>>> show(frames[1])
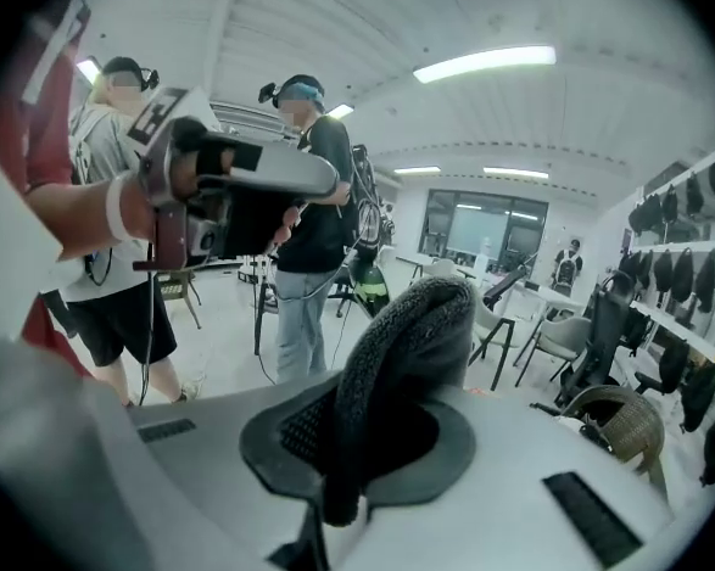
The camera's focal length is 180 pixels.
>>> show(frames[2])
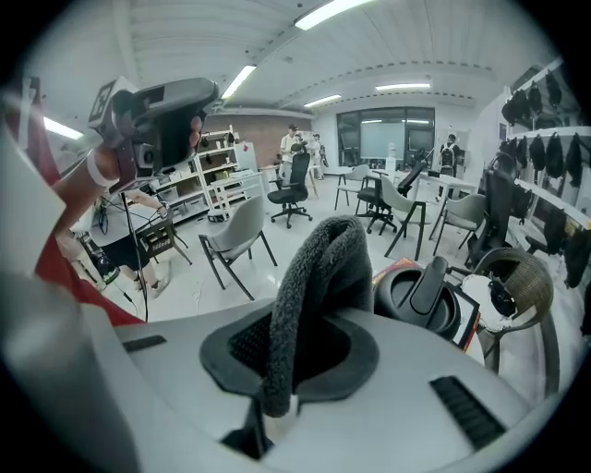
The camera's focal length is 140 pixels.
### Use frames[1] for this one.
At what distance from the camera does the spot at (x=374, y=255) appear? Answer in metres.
0.80 m

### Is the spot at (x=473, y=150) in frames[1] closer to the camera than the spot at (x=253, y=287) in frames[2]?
no

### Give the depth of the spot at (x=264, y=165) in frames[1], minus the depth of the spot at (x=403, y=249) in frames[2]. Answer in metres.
-1.24 m

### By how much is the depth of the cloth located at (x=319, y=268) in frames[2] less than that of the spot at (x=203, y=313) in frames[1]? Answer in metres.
1.60 m

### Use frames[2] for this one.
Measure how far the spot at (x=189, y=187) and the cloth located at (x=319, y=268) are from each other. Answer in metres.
4.08 m

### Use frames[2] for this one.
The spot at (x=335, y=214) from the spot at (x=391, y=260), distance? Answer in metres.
1.26 m

